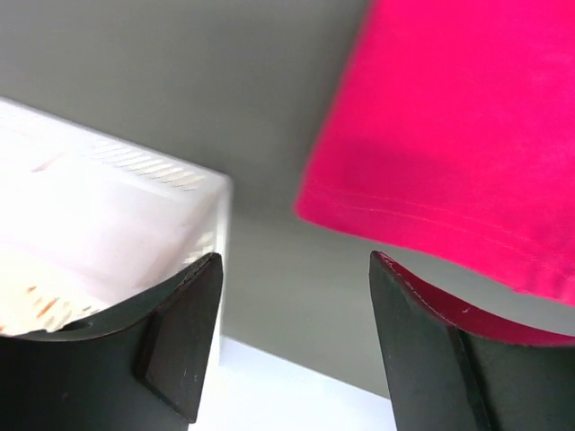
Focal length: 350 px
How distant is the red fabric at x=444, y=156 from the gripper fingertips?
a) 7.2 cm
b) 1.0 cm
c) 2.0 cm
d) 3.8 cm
a) 7.2 cm
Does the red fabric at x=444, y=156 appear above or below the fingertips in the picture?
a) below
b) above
b) above
